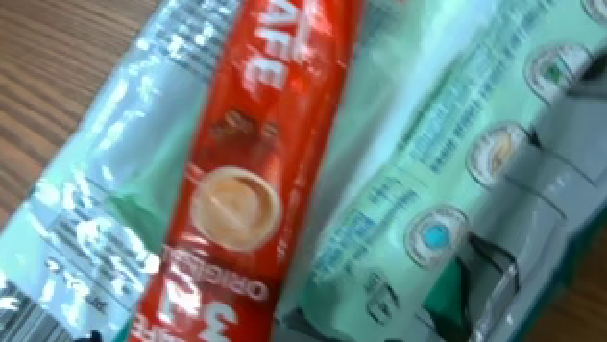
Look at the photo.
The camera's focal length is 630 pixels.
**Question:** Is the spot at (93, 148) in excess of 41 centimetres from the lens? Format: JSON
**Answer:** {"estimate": false}

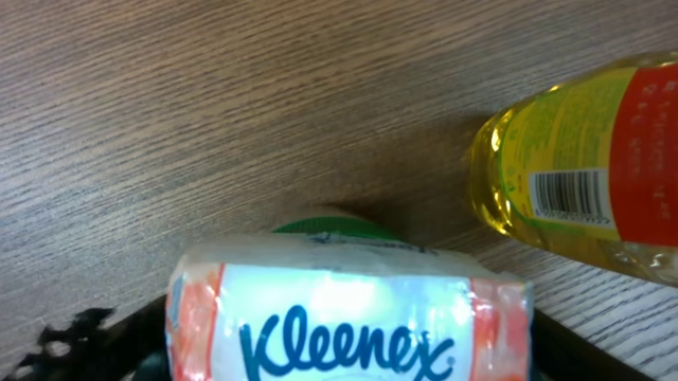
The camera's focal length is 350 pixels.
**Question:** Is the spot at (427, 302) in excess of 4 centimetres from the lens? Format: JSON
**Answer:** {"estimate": true}

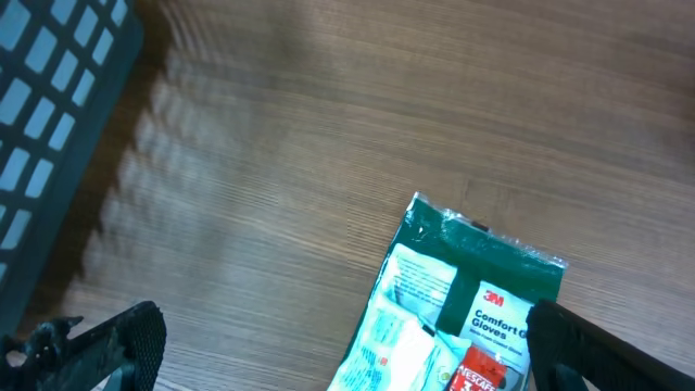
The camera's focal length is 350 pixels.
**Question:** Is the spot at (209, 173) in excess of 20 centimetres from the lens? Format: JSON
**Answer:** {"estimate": true}

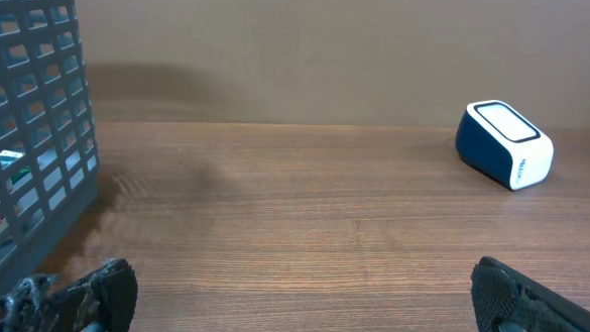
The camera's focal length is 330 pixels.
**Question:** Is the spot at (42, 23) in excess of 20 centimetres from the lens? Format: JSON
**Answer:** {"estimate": true}

